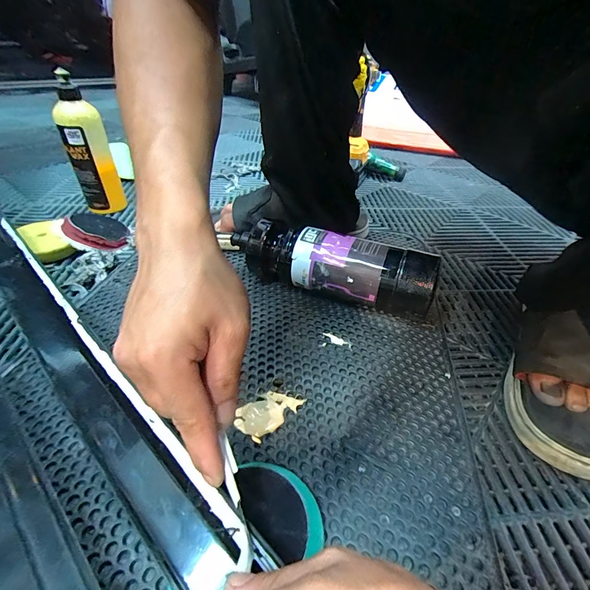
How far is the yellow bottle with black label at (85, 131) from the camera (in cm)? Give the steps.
Edges: (57, 67), (114, 213)
Physical size ≈ 26.1 cm
Size in pixels = √((114 - 57)² + (213 - 67)²) = 157 px
Focal length ≈ 340 px
Distance = focal length × physical size / size in pixels = 340 × 26.1 / 157 = 56.5 cm
